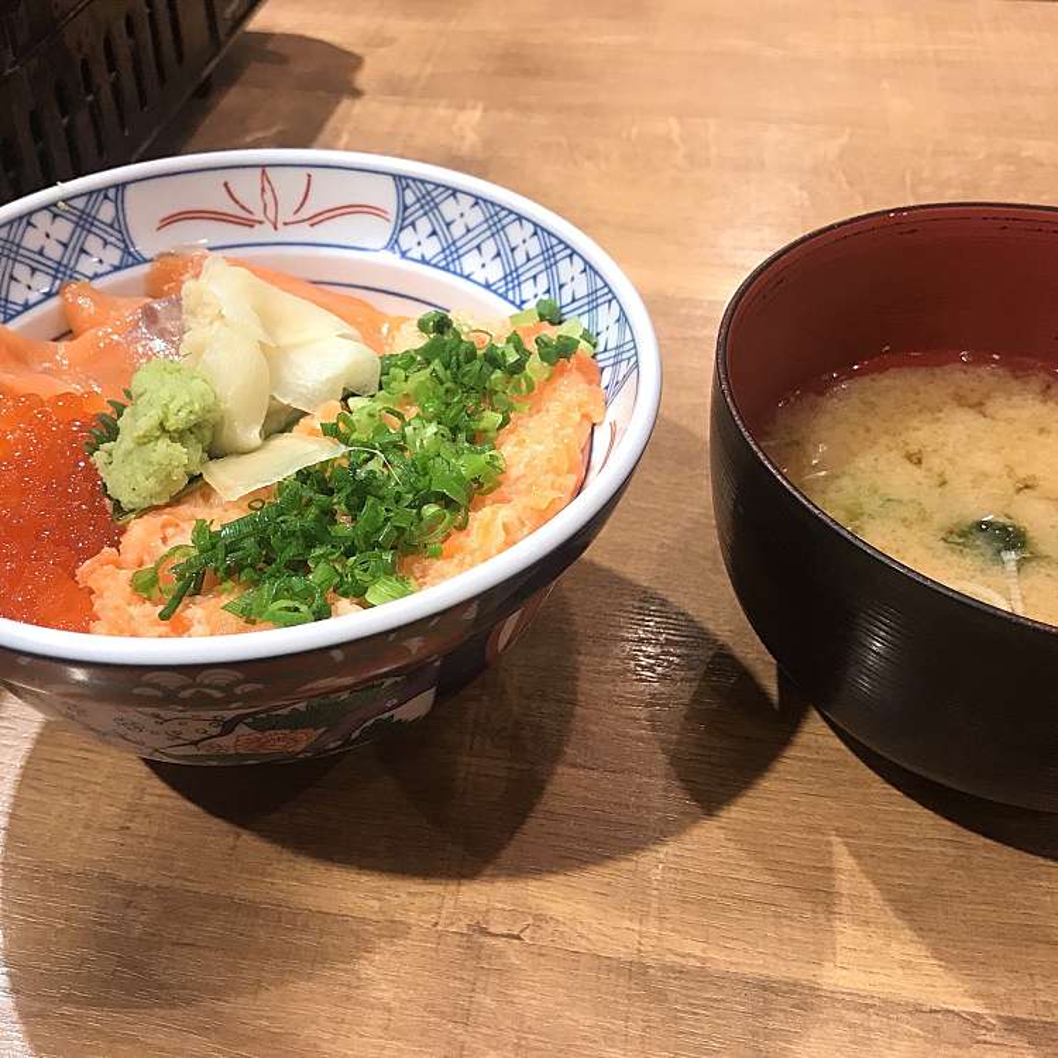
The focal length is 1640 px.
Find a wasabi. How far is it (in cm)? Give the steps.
Pixel: (160, 436)
Edges: (123, 508), (192, 368)
Apparent size = √((192 − 123)² + (508 − 368)²) = 156 px
True size ≈ 3.1 cm
Depth = focal length × true size / apparent size = 1640 × 3.1 / 156 = 32.6 cm
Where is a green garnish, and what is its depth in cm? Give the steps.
Pixel: (370, 484)
Edges: (162, 615), (573, 336)
Apparent size = √((573 − 162)² + (615 − 336)²) = 497 px
True size ≈ 9.6 cm
Depth = focal length × true size / apparent size = 1640 × 9.6 / 497 = 31.7 cm
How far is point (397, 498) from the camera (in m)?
0.315
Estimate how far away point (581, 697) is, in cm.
35.0
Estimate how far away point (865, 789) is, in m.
0.334
